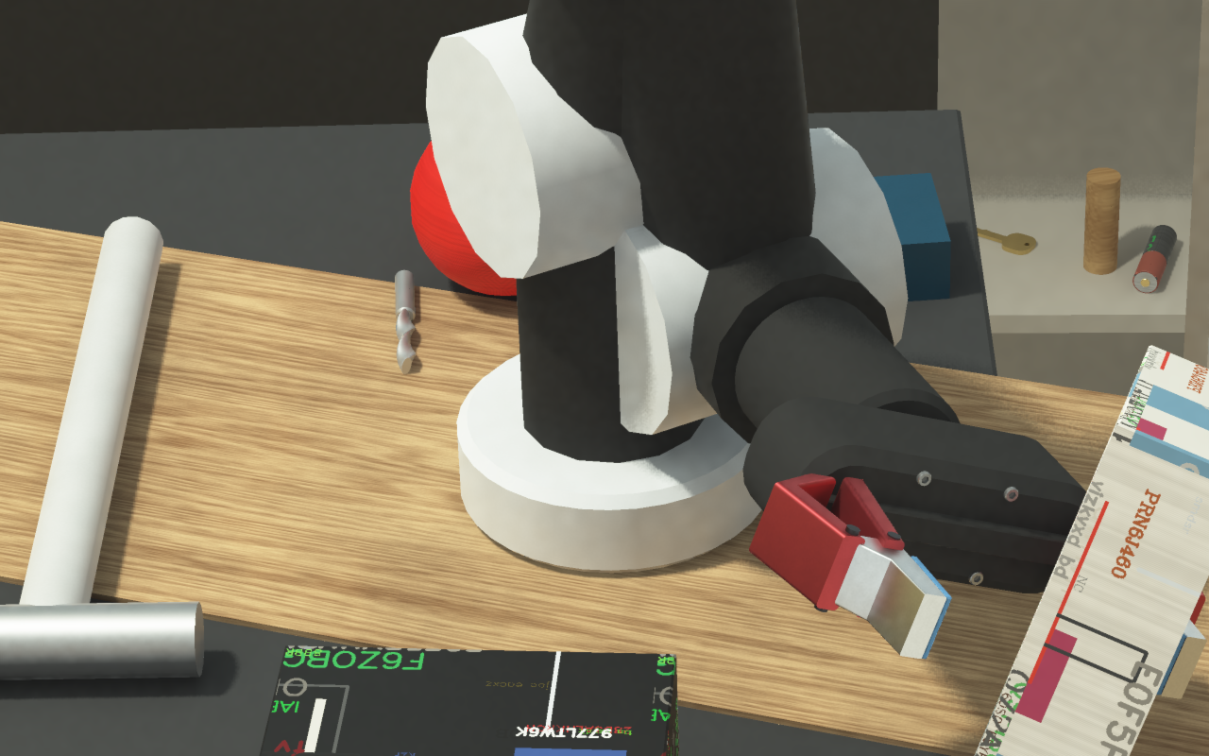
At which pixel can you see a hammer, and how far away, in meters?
(82,499), 1.530 meters

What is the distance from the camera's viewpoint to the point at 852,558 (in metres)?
1.277

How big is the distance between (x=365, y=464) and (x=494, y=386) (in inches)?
2.45

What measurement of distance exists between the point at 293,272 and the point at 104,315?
0.333ft

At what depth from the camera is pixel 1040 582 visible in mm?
1373

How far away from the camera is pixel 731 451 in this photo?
4.999 ft

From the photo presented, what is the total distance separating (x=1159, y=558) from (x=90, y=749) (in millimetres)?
426

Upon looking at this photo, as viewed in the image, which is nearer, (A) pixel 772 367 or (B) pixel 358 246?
(A) pixel 772 367

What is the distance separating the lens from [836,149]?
1497 millimetres

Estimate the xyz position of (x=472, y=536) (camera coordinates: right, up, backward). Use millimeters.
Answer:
(-49, -59, -1544)

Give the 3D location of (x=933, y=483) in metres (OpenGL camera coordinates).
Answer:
(0.107, -0.034, -1.338)

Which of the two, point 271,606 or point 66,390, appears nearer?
point 271,606

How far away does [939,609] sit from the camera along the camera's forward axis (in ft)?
4.135

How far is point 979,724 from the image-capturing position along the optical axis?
1.439 meters

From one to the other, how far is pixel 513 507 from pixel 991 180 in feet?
4.972

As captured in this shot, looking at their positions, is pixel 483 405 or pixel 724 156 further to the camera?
pixel 483 405

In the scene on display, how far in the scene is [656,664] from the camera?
1.347 meters

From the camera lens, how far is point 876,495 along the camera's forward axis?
1.332m
